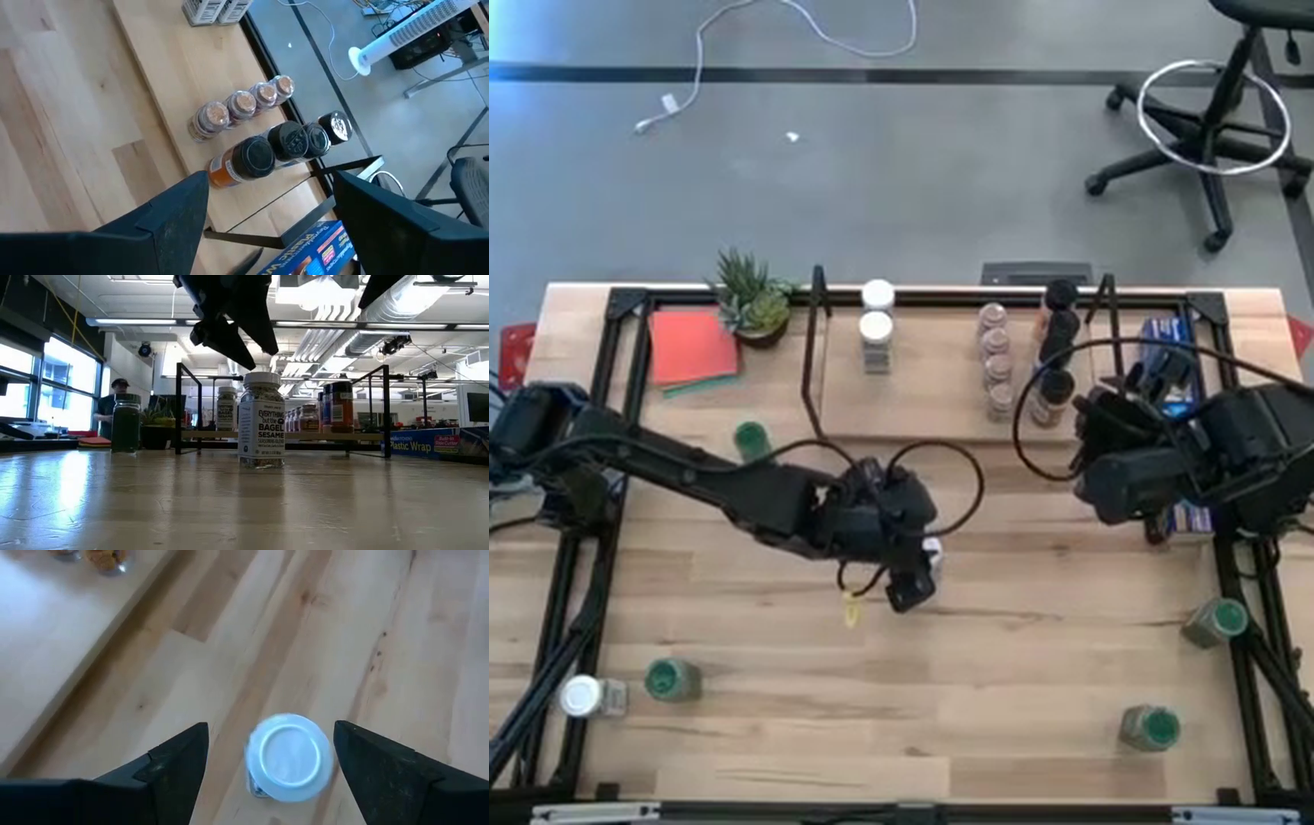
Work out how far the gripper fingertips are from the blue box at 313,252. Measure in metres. 0.315 m away.
